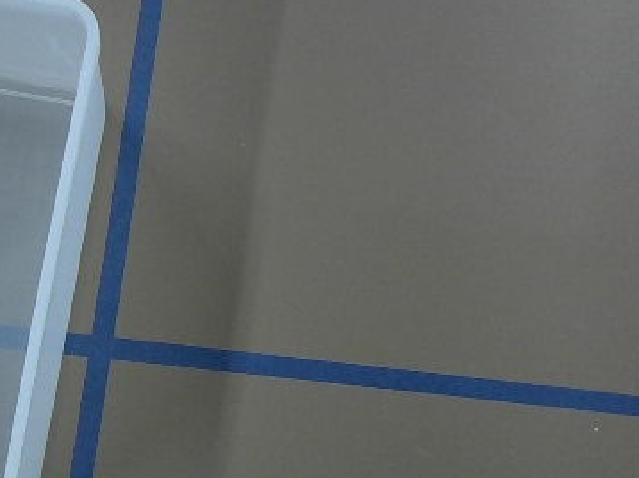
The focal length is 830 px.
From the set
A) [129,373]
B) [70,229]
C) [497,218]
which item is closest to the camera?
[70,229]

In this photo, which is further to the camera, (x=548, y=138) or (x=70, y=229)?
(x=548, y=138)

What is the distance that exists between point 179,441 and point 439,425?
12.3 cm

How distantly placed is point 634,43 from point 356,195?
0.17 m

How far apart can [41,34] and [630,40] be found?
290 mm

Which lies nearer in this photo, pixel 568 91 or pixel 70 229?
pixel 70 229

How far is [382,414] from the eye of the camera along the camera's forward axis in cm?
39.6

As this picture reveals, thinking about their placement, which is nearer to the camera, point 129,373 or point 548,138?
point 129,373

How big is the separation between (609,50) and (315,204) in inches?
6.86

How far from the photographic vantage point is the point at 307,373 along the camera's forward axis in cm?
39.3

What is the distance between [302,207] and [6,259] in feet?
0.45

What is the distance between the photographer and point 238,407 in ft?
1.27

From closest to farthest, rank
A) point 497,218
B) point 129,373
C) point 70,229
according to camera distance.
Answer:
point 70,229 → point 129,373 → point 497,218

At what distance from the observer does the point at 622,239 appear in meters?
0.42

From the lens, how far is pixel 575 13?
42.5 centimetres

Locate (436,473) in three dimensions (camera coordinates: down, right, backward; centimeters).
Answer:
(11.2, 5.6, -39.8)

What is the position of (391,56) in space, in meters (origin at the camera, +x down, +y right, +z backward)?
(-0.091, 0.036, -0.410)

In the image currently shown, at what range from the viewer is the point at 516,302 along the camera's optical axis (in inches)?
16.11

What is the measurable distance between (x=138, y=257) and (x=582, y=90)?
0.24 m

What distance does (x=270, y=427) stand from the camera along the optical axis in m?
0.39

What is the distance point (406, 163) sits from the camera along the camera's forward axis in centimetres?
40.7

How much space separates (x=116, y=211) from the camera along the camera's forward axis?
1.270 feet

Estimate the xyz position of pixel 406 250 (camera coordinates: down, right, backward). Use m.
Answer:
(0.006, 0.042, -0.404)
